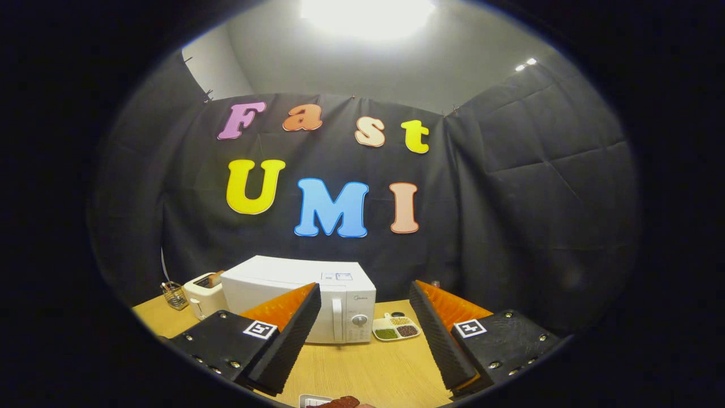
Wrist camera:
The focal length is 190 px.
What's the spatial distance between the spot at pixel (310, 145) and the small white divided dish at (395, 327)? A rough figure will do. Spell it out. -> Ninety-six centimetres.
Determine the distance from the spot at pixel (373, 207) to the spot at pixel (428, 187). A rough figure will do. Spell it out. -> Thirty-three centimetres.
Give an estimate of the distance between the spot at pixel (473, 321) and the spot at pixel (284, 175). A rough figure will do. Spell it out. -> Ninety centimetres.
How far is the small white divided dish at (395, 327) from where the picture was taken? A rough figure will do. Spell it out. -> Forty-eight centimetres.
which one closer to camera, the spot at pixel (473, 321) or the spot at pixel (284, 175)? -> The spot at pixel (473, 321).
